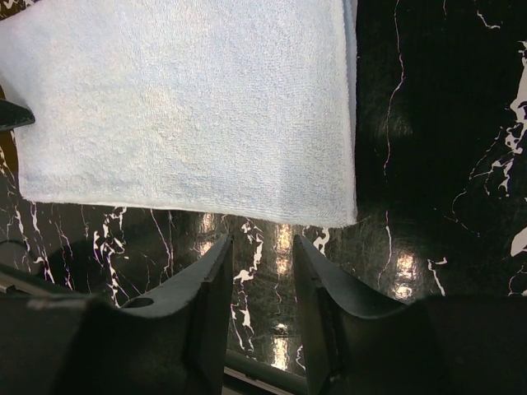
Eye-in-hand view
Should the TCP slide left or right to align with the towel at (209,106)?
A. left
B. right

A.

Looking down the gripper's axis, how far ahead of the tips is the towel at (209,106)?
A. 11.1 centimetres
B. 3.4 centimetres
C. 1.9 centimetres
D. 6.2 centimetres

A.

